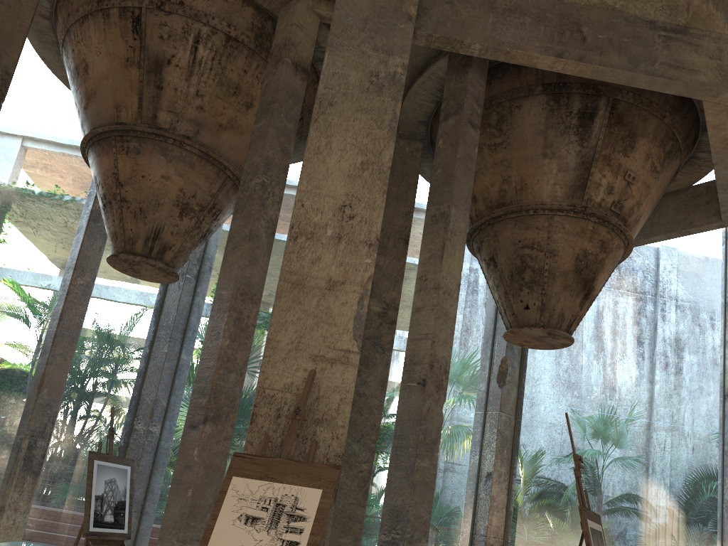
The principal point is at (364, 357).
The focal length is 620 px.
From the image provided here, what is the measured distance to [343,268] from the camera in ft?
14.0

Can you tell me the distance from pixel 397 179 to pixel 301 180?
13.9 feet

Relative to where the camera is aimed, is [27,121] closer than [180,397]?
Yes

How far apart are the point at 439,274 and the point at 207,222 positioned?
3.04 m

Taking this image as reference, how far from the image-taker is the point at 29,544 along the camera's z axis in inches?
234

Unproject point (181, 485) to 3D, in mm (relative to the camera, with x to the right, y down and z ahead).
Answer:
(-1543, 1081, 5287)

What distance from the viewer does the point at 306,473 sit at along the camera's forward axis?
11.3 ft

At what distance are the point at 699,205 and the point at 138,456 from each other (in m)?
8.59

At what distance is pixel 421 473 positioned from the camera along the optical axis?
5.43 meters

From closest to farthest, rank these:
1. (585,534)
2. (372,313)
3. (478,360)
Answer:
(585,534) → (372,313) → (478,360)

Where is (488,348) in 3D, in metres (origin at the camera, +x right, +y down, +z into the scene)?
(8.09, -0.61, 40.51)

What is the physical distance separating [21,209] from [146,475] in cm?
3874

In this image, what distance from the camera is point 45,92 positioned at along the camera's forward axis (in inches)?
861

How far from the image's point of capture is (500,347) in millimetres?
10042

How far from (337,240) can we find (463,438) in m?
38.8

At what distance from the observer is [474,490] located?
38877 millimetres

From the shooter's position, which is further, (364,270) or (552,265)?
(552,265)

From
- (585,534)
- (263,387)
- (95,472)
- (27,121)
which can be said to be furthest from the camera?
(27,121)

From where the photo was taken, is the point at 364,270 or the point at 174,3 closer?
the point at 364,270

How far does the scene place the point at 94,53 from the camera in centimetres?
670

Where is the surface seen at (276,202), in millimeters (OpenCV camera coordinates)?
(-851, -1497, 6053)

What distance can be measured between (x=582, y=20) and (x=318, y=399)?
4.66 m

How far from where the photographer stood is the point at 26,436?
8000 millimetres
